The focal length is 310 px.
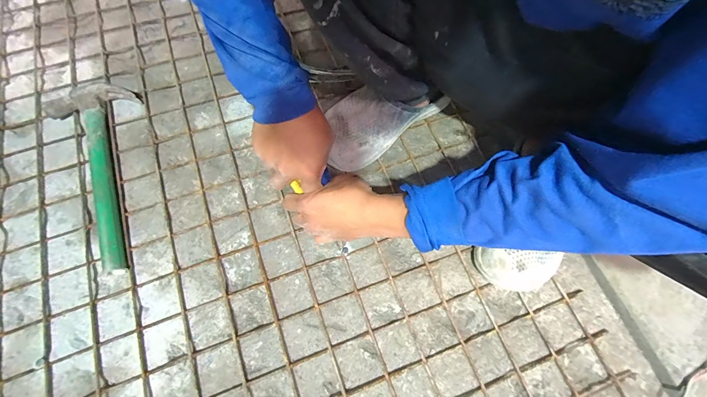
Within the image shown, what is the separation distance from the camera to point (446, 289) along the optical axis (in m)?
0.44

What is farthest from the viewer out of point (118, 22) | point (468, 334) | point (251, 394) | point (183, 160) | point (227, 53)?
point (118, 22)

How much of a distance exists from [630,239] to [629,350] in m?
0.35

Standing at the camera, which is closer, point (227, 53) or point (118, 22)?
point (227, 53)

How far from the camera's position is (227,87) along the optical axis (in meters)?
0.56

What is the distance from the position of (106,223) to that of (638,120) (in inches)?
22.48

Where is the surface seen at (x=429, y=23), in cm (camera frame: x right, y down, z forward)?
(6.7, -15.5, 27.6)

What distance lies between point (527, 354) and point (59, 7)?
1012 millimetres

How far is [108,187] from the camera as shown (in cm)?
45.4

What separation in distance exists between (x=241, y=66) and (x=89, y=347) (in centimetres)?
40.4

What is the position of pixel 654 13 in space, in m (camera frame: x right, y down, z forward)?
(0.156, -0.096, 0.162)

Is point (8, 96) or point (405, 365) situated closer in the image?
point (405, 365)

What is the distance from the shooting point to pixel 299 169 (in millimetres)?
333

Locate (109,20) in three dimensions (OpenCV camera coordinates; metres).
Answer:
(-0.465, -0.340, 0.596)

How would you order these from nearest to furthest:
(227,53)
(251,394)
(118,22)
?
(227,53) < (251,394) < (118,22)

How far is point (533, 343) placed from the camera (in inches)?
16.66

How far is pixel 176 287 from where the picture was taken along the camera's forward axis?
425 mm

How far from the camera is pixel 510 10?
24.5 cm

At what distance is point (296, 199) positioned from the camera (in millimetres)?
378

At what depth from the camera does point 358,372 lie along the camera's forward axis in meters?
0.40

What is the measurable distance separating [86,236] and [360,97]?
1.483 ft

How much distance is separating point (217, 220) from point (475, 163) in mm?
416
